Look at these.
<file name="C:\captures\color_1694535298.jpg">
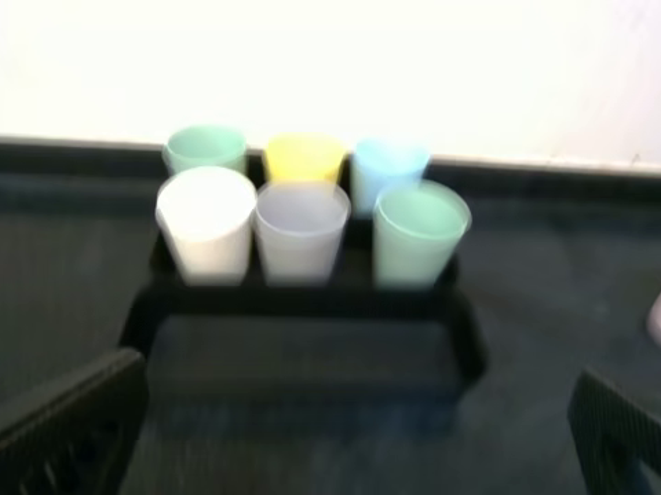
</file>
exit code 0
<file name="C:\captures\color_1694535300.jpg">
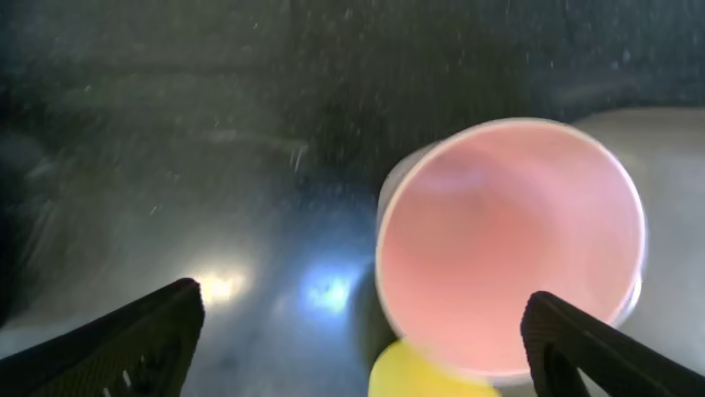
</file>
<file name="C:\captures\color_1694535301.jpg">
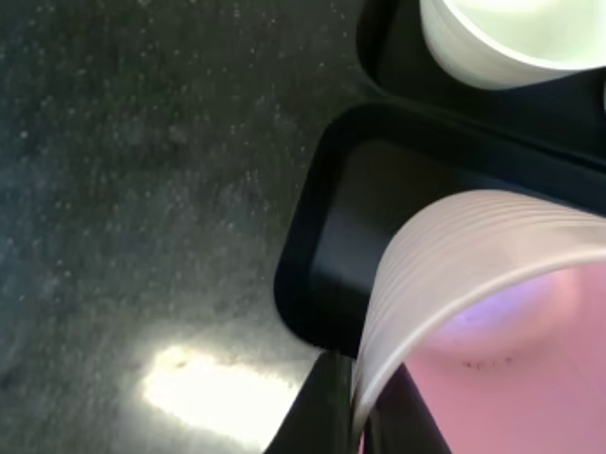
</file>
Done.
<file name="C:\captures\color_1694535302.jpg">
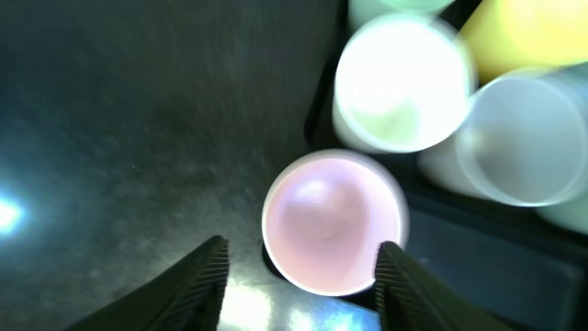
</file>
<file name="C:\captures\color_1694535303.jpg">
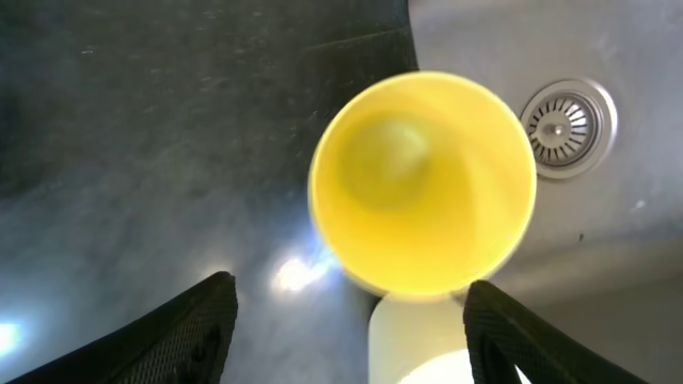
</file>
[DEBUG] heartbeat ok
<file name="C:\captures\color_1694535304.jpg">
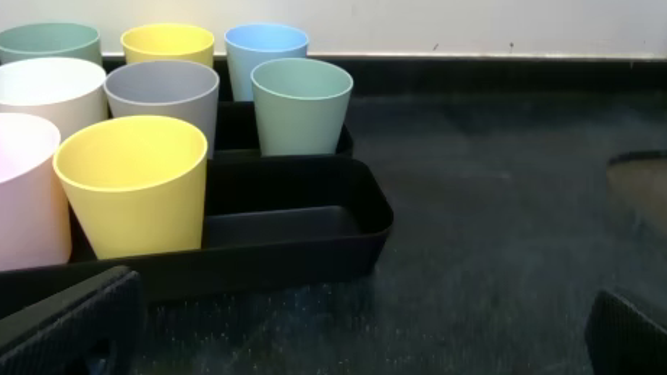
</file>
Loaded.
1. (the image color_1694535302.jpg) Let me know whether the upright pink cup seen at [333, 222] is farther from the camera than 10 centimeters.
yes
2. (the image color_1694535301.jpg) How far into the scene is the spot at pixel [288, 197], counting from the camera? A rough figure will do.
23 centimeters
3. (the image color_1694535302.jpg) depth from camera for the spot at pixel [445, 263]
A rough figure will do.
24 centimeters
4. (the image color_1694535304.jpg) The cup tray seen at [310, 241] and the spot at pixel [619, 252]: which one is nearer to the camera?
the cup tray seen at [310, 241]
